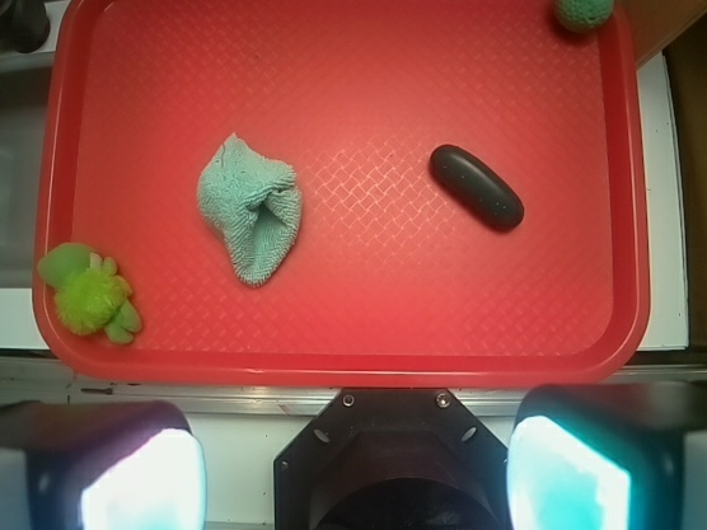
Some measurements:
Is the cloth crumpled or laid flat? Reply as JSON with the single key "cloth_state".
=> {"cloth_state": "crumpled"}
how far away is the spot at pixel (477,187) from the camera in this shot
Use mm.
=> 277 millimeters
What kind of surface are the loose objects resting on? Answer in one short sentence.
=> They are resting on a red tray with a textured surface.
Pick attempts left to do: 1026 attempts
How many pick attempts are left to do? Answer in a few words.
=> 1026 attempts
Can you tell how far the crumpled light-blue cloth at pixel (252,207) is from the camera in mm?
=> 265 millimeters
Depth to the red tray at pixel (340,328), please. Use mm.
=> 289 millimeters
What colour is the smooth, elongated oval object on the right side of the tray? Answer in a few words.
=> Dark grey or black
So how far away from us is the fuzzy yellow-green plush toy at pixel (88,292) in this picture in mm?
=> 266 millimeters
